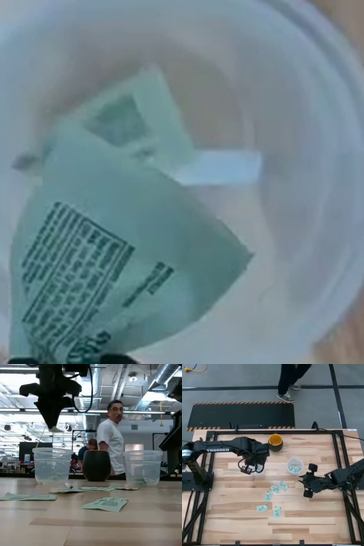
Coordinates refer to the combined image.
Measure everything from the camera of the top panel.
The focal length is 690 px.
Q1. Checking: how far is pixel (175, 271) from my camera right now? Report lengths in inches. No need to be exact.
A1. 4 inches

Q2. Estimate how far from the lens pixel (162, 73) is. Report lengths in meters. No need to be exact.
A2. 0.24 meters

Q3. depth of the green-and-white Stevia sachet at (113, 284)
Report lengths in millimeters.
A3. 111 millimeters

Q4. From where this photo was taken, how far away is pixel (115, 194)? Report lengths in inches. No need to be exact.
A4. 4 inches

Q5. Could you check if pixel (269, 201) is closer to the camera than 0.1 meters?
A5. no

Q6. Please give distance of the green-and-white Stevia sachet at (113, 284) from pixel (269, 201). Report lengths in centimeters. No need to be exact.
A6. 15 centimeters

